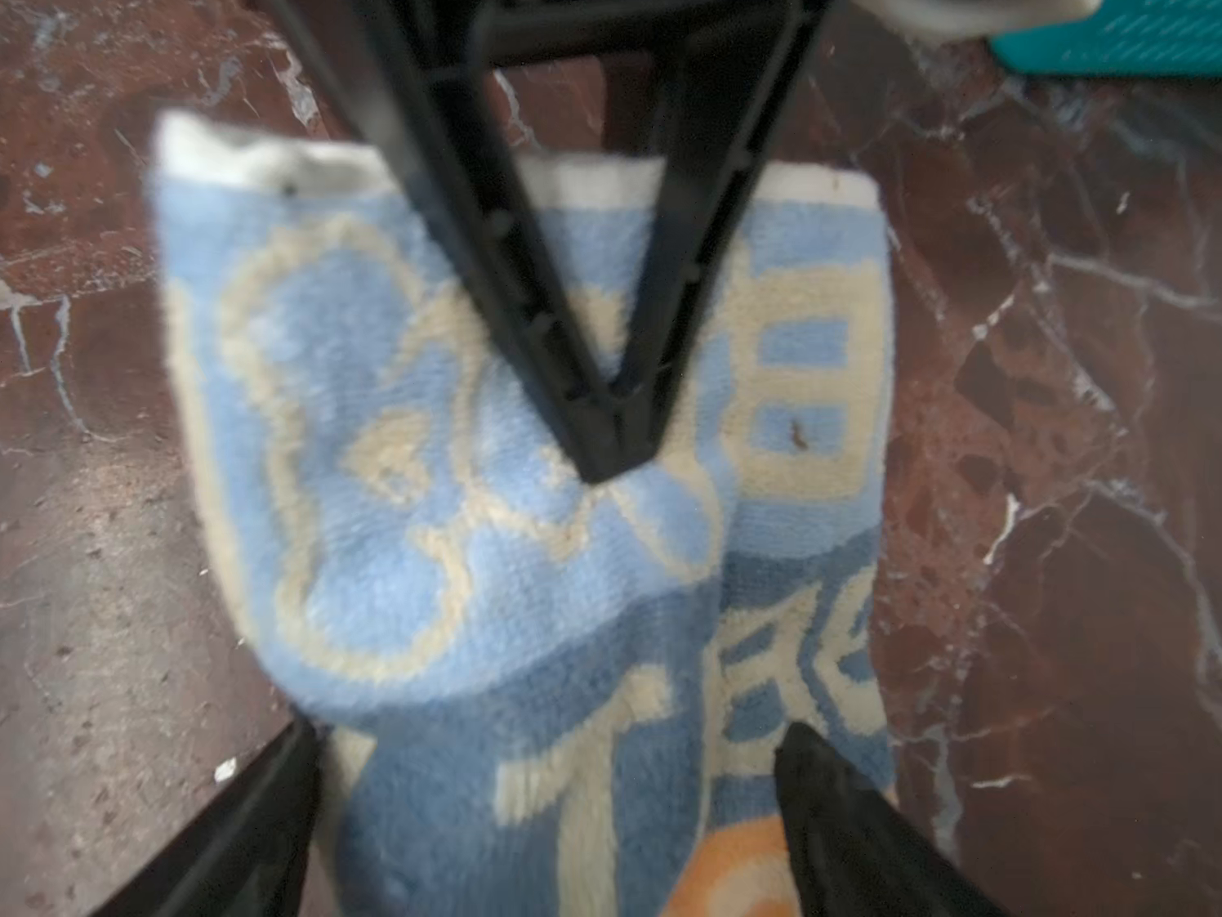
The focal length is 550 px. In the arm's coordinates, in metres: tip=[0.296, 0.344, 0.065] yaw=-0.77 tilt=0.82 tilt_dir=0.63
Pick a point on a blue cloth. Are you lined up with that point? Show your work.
Blue cloth: pixel (557, 649)
Spot straight below the gripper: (534, 746)
Error right in the picture ≈ 0.001 m
Error up in the picture ≈ 0.015 m
Picture right, in the arm's axes = (cos(yaw), sin(yaw)) = (cos(-0.77), sin(-0.77)) = (0.718, -0.696)
Picture up, in the arm's axes = (-sin(yaw), cos(yaw)) = (0.696, 0.718)
Move = error right × picture right + error up × picture up = 0.001 × (0.718, -0.696) + 0.015 × (0.696, 0.718) = (0.011, 0.010) m
New position = tip + move = (0.296, 0.344) + (0.011, 0.010) = (0.307, 0.354) m
Distance to move = √(0.011² + 0.010²) = 0.015 m
Lined up (within 0.02 m)? 0.015 < 0.02, so yes
